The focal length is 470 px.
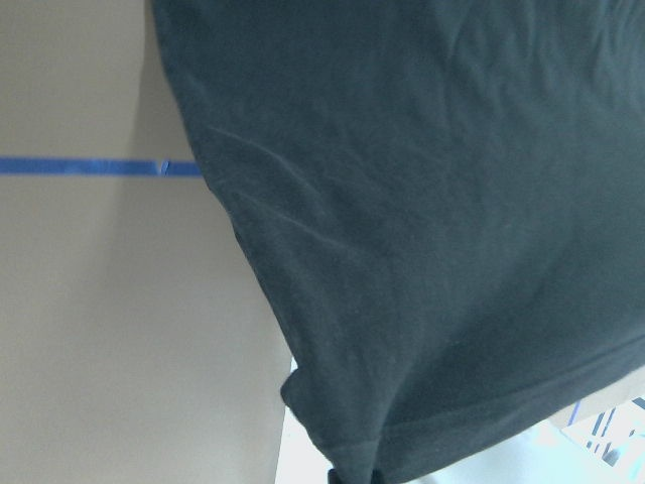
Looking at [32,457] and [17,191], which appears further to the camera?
[32,457]

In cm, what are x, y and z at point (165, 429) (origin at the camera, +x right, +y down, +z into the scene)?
(-12.5, 14.6, 37.2)

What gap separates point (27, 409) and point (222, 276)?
0.156m

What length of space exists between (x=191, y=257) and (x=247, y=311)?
65 mm

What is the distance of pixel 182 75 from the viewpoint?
0.894ft

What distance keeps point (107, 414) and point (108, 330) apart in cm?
7.2

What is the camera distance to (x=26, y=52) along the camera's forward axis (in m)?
0.240

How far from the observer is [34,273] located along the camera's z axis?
0.929 feet

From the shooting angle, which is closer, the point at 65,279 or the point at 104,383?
the point at 65,279

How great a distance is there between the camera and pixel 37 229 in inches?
10.78

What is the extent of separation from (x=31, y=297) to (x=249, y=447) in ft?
0.753

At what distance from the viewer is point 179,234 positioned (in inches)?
12.34

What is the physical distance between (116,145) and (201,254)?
0.090 metres

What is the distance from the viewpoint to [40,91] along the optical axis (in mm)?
249

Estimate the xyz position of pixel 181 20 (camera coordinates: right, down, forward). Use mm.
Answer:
(-80, -127, 265)

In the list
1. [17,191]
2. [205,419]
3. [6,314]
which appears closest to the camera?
[17,191]

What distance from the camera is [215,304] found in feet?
1.140

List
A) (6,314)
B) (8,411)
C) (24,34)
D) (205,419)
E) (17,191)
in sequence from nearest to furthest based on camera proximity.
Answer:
1. (24,34)
2. (17,191)
3. (6,314)
4. (8,411)
5. (205,419)

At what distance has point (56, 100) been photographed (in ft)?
0.833

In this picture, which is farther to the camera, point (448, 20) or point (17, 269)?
point (448, 20)

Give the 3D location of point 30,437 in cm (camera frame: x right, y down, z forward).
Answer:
(-20.3, 13.4, 32.4)

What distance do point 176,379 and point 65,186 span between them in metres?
0.168

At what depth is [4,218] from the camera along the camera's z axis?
264 millimetres
